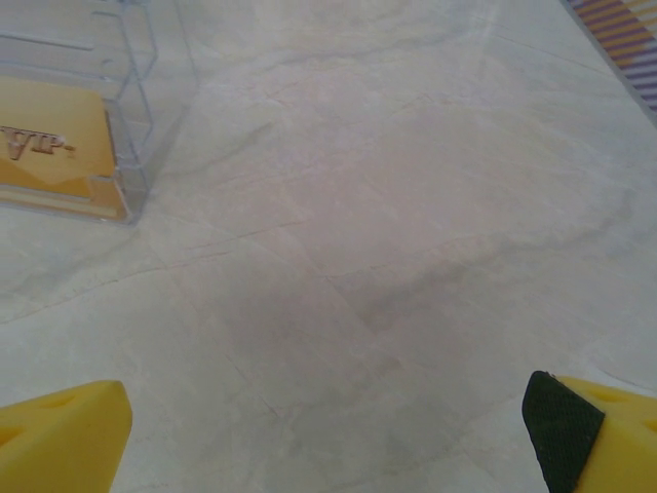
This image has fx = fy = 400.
Question: Work out how far point x=255, y=109 is from point x=624, y=345. Use centimeters. Roughly is fine.
Answer: approx. 22cm

Question: Estimate the camera's range to point x=255, y=109. Use centimeters. Roughly is fine.
Answer: approx. 24cm

Question: From the camera's point of view, is point x=422, y=440 or point x=101, y=237 farther away?
Answer: point x=101, y=237

Question: Find which of point x=306, y=332 and point x=262, y=190 lies farther from the camera.
Answer: point x=262, y=190

Question: Tell me the distance between the camera and point x=88, y=122. Use centimeters. Roughly is fine.
Answer: approx. 17cm

Question: distance camera point x=624, y=345
Use centimeters. Roughly is fine.
Answer: approx. 18cm

Question: What's the length of the vector from point x=262, y=190 to point x=101, y=237 (centimeters)? Roughly is fine.
Answer: approx. 8cm

